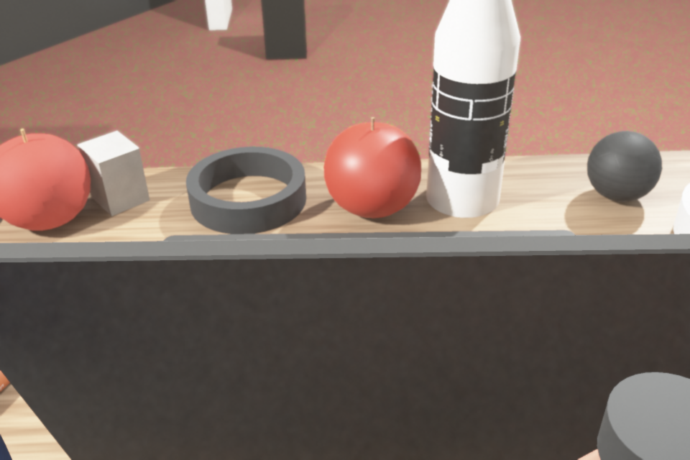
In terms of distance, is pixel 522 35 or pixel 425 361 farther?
pixel 522 35

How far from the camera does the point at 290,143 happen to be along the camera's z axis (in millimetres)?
2156

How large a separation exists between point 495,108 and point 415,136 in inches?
65.23

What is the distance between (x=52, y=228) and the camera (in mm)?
569

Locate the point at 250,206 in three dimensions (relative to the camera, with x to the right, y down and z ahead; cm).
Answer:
(-7.2, -1.8, 55.9)

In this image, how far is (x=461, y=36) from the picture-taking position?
50.5 cm

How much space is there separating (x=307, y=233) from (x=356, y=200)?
0.145ft

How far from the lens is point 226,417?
33.0cm

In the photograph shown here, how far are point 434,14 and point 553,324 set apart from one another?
2.90 m

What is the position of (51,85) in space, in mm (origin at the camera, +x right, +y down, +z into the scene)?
(-1000, -491, 2506)

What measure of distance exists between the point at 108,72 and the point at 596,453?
2635mm

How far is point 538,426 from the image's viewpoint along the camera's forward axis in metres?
0.34

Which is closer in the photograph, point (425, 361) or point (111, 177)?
point (425, 361)

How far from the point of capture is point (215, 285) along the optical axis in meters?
0.25

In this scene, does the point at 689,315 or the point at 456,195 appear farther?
the point at 456,195

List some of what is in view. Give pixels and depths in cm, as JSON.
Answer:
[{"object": "block", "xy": [115, 172], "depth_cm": 57.9}, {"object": "laptop", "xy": [339, 341], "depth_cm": 27.8}]

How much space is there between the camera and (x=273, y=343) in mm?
279

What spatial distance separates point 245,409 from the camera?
1.060ft
